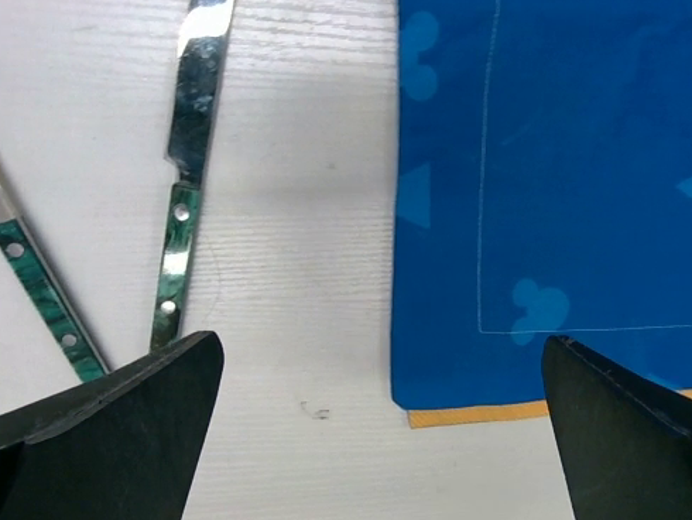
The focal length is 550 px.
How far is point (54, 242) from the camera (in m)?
0.244
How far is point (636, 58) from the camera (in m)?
0.247
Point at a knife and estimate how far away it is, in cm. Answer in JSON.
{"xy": [205, 26], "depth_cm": 22.3}
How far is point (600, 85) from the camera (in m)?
0.249
